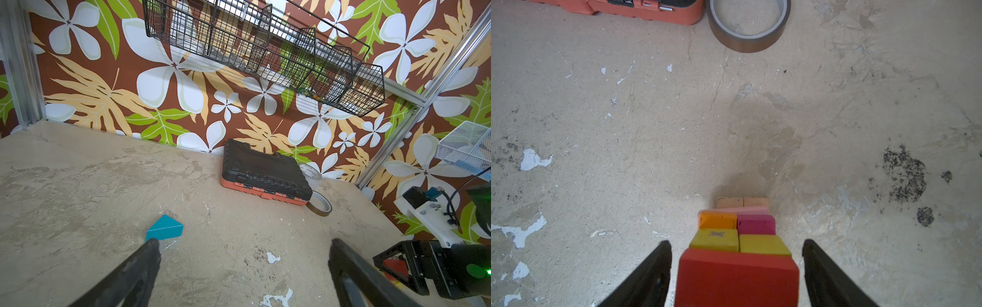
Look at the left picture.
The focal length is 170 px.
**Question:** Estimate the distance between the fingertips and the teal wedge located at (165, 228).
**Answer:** 0.251 m

